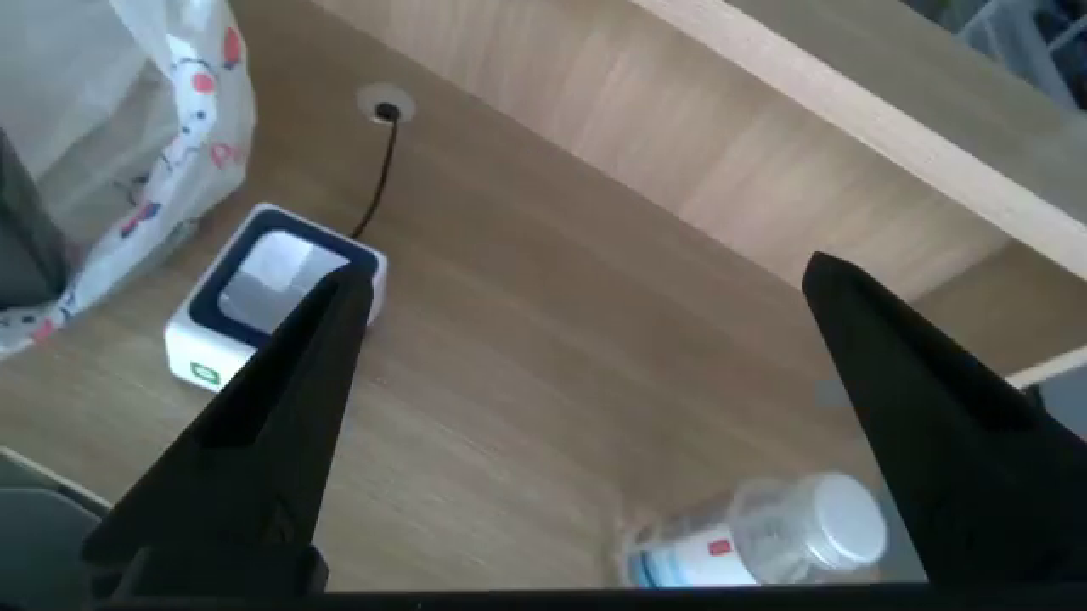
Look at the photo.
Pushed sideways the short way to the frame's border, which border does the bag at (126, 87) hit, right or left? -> left
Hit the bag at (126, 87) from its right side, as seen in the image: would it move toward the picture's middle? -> no
